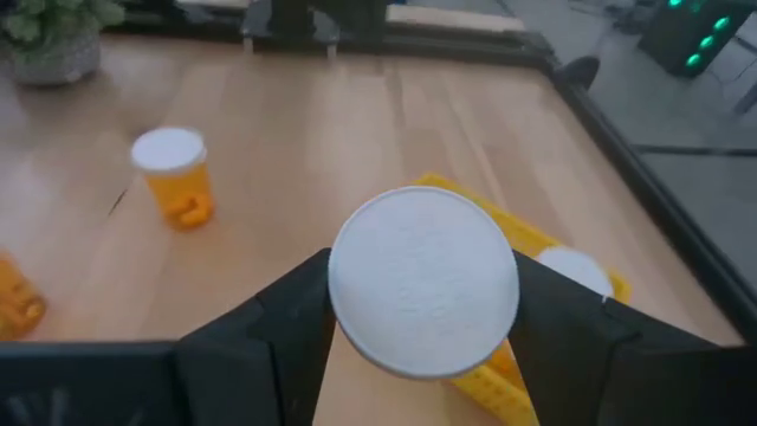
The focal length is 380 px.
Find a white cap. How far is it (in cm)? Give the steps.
Pixel: (424, 290)
Opposite edges: (424, 187), (424, 378)
Apparent size = 378 - 187 = 191 px
Real size ≈ 4.4 cm
Distance from the camera = focal length · real size / apparent size = 380 · 4.4 / 191 = 8.8 cm
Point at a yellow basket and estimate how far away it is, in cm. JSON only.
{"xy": [492, 385], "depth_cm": 19.6}
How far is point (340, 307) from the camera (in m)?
0.08
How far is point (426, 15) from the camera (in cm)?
61.1
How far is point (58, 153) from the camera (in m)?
0.33
